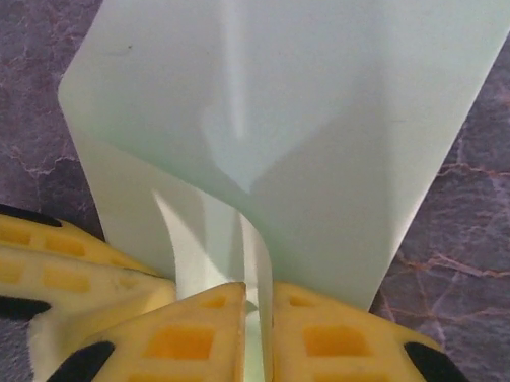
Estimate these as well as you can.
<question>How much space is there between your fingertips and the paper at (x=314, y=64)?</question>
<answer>5.7 cm.</answer>
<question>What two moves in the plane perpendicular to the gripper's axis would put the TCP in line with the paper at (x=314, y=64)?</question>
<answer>Right: 1.3 cm, up: 5.1 cm.</answer>
